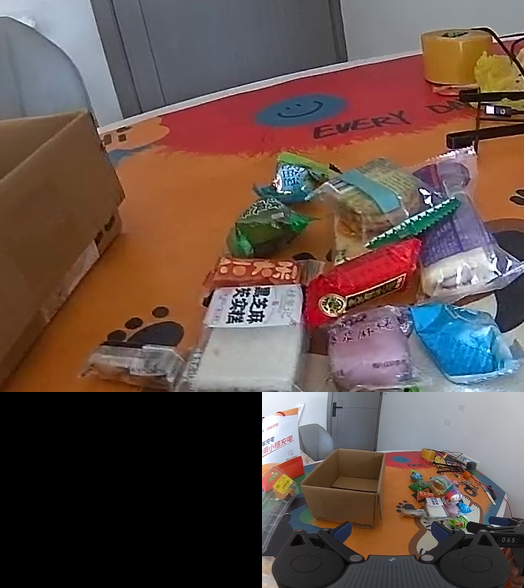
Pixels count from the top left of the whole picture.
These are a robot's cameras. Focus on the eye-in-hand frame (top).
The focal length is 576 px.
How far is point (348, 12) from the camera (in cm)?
194.3
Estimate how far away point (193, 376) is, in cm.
26.8
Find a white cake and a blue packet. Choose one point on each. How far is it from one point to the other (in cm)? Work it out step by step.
White cake: at (247, 347), depth ≈ 27.3 cm
Blue packet: at (462, 343), depth ≈ 24.5 cm
Gap in the image plane ≈ 9.7 cm
Depth gap = 27.3 − 24.5 = 2.8 cm
Distance = √(gap in the image plane² + depth gap²) = √(9.7² + 2.8²) = 10.1 cm
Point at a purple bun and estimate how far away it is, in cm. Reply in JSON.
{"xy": [366, 351], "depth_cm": 25.6}
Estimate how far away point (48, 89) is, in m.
0.99
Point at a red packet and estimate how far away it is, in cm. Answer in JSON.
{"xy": [363, 285], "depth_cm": 28.3}
